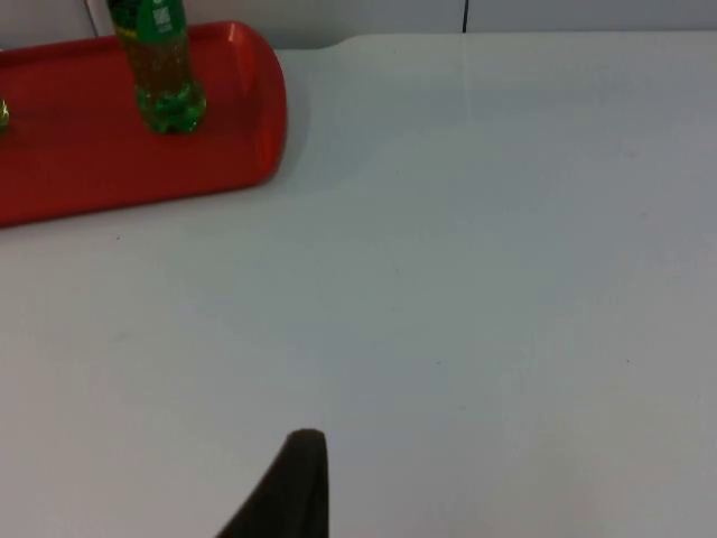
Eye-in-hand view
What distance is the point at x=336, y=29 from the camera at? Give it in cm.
73.2 centimeters

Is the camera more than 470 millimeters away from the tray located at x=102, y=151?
yes

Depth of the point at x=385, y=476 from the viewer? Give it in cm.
41.4 centimeters

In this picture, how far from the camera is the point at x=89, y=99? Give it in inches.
26.0 inches

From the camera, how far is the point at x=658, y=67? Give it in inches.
26.5 inches

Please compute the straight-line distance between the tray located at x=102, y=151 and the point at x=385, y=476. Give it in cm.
39.1 centimeters

